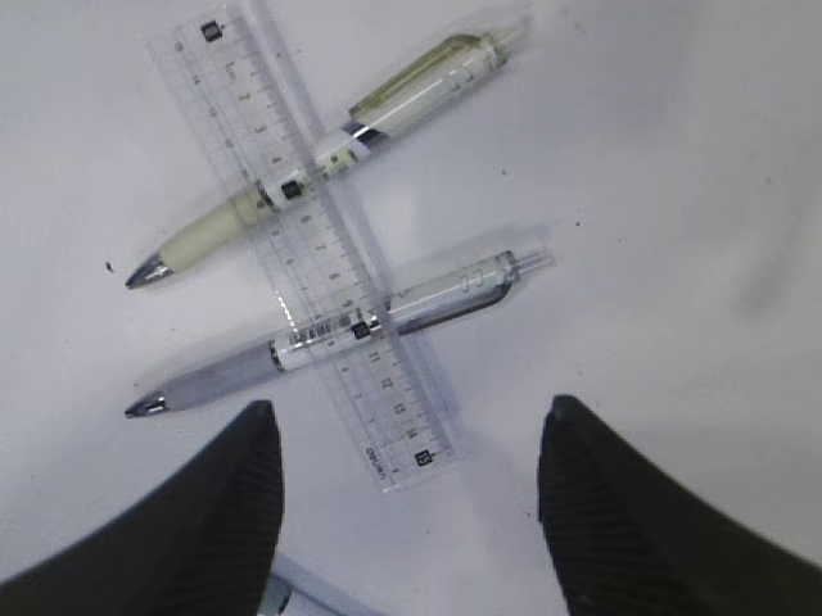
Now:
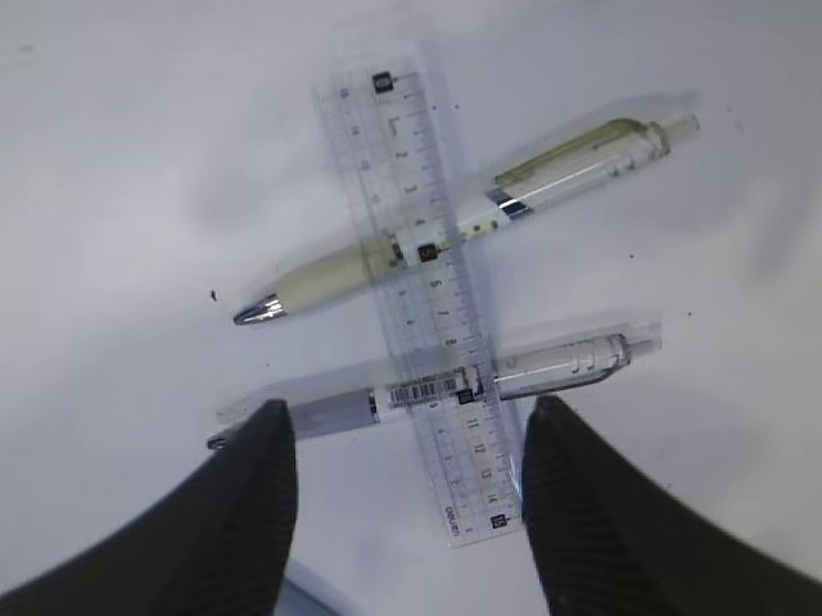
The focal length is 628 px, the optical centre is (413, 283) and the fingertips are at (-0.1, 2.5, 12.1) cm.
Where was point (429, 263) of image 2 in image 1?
[295, 200]
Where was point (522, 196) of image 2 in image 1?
[373, 123]
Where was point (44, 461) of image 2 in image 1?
out of view
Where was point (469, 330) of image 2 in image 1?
[349, 262]
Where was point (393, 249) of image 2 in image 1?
[259, 192]
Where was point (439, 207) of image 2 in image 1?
[292, 143]
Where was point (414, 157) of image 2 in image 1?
[256, 97]
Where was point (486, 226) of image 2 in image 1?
[344, 157]
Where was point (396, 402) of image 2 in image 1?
[295, 346]
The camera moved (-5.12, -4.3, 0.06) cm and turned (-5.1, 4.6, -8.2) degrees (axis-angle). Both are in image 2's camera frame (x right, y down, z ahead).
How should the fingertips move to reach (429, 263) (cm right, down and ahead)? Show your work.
Match in image 1: (295, 200)
Lens distortion: small
Without the rotation = (295, 200) rotated by (5.1, -4.6, 8.2) degrees = (257, 120)
Disparity in x = 257 − 429 = -172 px
Pixels from centre = 257 − 413 = -156 px
Depth = (focal length × move right − pixels from centre × move ahead) / disparity = (628 × (-5.12) − (-156) × 0.06) / (-172) = (-3215.36 − (-9.36)) / (-172) = -3206 / (-172) = 18.6 cm
Right of the camera = (x − centre x) × depth / focal length = (429 − 413) × 18.6 / 628 = 0.5 cm
Down from the camera = (y − centre y) × depth / focal length = (263 − 283) × 18.6 / 628 = -0.6 cm
From the fingertips = (right, down, depth) − fingertips = (0.5, -0.6, 18.6) − (-0.1, 2.5, 12.1) = (0.6, -3.1, 6.5) cm
Between the fingers? no
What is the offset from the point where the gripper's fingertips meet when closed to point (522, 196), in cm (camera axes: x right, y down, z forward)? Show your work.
Match in image 1: (373, 123)
Lens distortion: small
Without the rotation = (373, 123) rotated by (5.1, -4.6, 8.2) degrees = (349, 53)
Disparity in x = 349 − 522 = -173 px
Pixels from centre = 349 − 413 = -64 px
Depth = (focal length × move right − pixels from centre × move ahead) / disparity = (628 × (-5.12) − (-64) × 0.06) / (-173) = (-3215.36 − (-3.84)) / (-173) = -3211.52 / (-173) = 18.6 cm
Right of the camera = (x − centre x) × depth / focal length = (522 − 413) × 18.6 / 628 = 3.2 cm
Down from the camera = (y − centre y) × depth / focal length = (196 − 283) × 18.6 / 628 = -2.6 cm
From the fingertips = (right, down, depth) − fingertips = (3.2, -2.6, 18.6) − (-0.1, 2.5, 12.1) = (3.3, -5.1, 6.5) cm
Between the fingers? no
